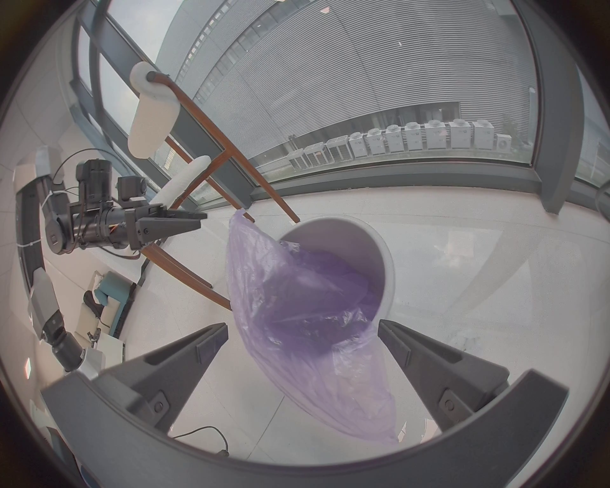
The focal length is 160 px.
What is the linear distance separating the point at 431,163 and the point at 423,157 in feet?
0.148

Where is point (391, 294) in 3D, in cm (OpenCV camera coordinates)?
(8.9, 5.1, 15.3)

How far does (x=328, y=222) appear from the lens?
0.266 m

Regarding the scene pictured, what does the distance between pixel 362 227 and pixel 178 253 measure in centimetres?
178.0

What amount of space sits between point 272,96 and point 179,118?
0.558 m

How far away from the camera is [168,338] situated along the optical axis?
71.8 cm

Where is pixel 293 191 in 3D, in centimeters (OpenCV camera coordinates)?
(-5.7, -27.3, 82.6)

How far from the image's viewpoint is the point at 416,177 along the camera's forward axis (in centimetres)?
46.1

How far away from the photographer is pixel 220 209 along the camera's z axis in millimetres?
1393

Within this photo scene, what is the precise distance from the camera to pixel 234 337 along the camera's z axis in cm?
51.8

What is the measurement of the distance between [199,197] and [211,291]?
1.826 m

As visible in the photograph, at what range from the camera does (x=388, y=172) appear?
52.0cm

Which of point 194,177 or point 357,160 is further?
point 357,160

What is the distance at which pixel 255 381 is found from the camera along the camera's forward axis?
0.391m

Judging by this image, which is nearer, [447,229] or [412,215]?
[447,229]

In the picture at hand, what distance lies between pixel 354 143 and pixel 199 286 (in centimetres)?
71.8

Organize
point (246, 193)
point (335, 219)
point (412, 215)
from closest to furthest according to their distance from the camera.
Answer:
point (335, 219)
point (412, 215)
point (246, 193)

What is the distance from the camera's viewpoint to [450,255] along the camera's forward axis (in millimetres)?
322

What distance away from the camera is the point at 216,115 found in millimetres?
667

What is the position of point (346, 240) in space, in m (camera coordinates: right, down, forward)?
(0.072, -0.006, 0.278)

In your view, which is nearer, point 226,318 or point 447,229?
point 447,229

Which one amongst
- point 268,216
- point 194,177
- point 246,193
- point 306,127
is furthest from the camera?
point 246,193

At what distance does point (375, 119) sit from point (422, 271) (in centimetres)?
50.3
